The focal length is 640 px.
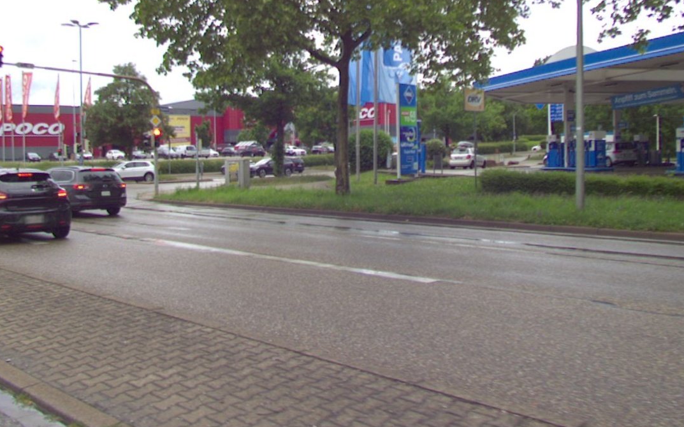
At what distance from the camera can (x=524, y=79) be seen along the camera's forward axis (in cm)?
3223

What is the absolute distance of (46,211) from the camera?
11830mm

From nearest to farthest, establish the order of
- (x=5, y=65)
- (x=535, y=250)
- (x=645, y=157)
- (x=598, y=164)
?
1. (x=535, y=250)
2. (x=5, y=65)
3. (x=598, y=164)
4. (x=645, y=157)

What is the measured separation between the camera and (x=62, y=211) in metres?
12.0

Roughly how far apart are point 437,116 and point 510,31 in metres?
39.9

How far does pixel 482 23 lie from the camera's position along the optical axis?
16.8 m

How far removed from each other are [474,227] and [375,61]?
13.3 metres

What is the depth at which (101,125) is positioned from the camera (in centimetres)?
5043

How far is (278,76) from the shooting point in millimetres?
33422

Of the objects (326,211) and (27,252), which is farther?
(326,211)

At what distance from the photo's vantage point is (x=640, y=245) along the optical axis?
39.0ft

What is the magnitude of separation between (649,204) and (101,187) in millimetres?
14365

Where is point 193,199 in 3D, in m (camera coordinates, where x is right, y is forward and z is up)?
(-5.65, 23.94, 0.54)

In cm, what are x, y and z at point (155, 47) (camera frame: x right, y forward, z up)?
(-485, 1604, 420)

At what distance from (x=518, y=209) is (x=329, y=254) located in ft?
21.0

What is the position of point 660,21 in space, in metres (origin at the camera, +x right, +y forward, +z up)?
(7.75, 15.58, 4.56)

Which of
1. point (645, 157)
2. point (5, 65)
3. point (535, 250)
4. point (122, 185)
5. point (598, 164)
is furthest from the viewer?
point (645, 157)

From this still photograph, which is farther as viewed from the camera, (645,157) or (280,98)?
(645,157)

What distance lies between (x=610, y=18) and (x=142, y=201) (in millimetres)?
19507

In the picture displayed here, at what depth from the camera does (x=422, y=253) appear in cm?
1094

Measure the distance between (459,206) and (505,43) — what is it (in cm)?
471

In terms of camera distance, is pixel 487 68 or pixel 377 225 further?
pixel 487 68

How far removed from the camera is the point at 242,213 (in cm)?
2157
